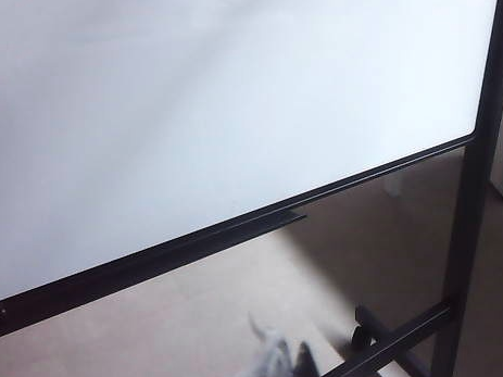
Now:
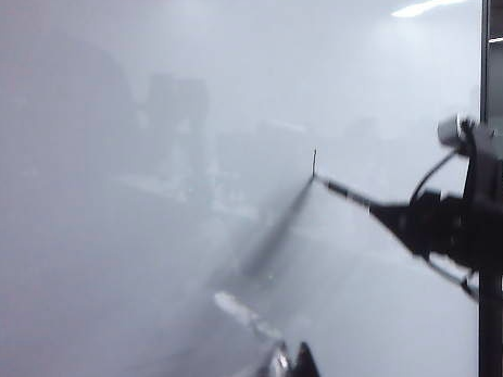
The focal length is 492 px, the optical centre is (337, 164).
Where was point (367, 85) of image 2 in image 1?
out of view
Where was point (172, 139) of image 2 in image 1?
out of view
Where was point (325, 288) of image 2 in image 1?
out of view
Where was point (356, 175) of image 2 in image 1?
out of view
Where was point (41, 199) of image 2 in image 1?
out of view
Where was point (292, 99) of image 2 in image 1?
out of view
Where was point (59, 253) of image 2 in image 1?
out of view
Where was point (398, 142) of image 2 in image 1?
out of view
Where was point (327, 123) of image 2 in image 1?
out of view
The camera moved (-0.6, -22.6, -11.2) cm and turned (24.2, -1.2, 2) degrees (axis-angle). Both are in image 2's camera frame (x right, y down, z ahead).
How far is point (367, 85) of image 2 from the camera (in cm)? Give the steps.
In image 1: out of view, so can't triangulate
Depth ≈ 58.9 cm
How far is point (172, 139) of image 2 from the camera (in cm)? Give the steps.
In image 1: out of view, so can't triangulate
Depth ≈ 45.4 cm
